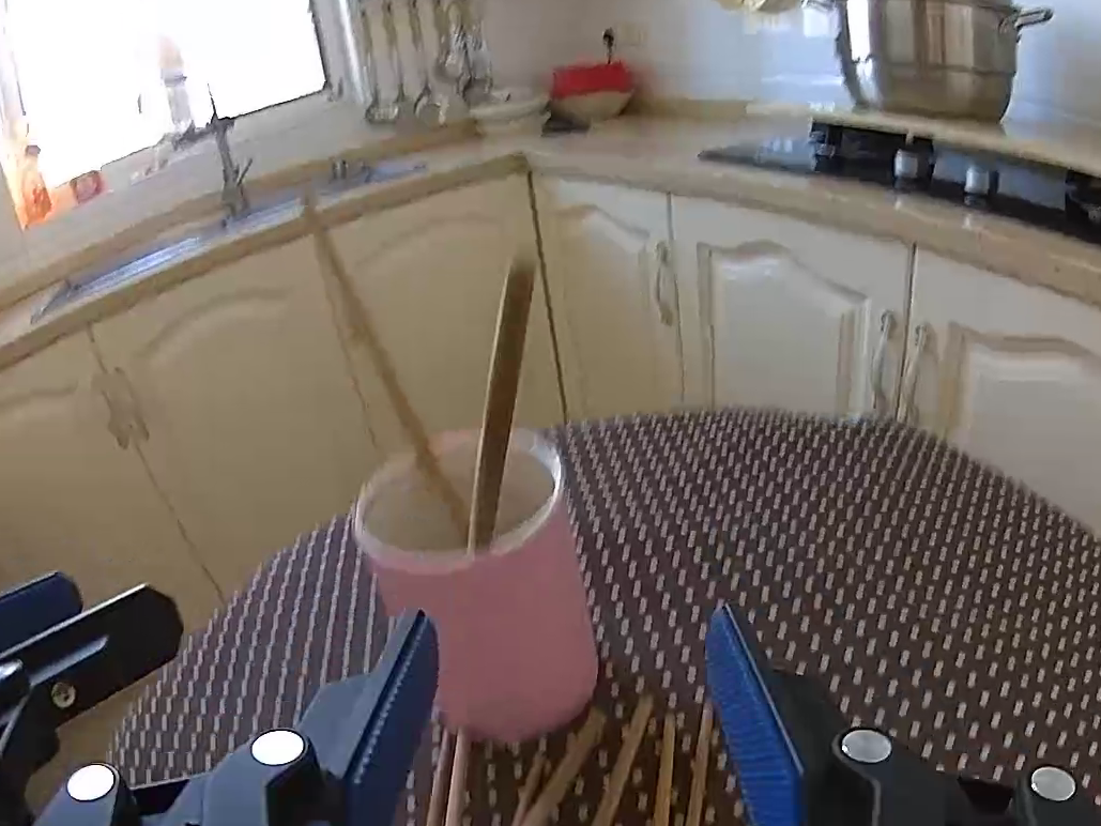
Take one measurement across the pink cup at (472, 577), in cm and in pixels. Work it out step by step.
Actual size: about 13.2 cm
Opposite edges: (446, 432), (503, 741)
Apparent size = sqrt((503 - 446)^2 + (741 - 432)^2) = 314 px
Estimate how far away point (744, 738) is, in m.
0.094
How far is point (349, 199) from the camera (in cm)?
104.6
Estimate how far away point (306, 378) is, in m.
1.136
